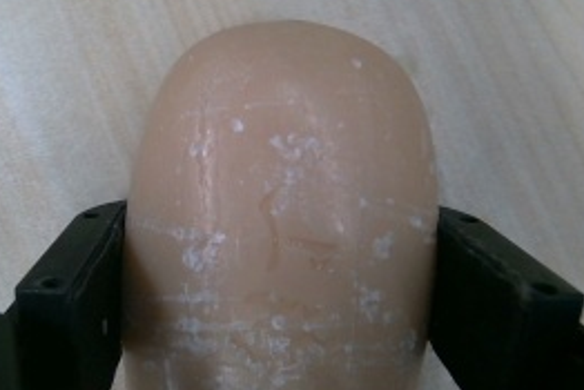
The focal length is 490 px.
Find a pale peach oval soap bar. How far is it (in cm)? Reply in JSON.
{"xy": [281, 215], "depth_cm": 6.9}
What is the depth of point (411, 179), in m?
0.076
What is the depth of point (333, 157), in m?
0.070
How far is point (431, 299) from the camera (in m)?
0.085
